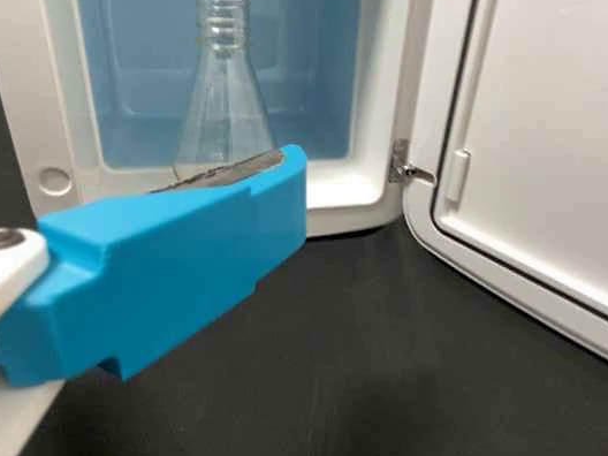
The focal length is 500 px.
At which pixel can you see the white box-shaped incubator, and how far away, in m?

<7, 83>, 0.278 m

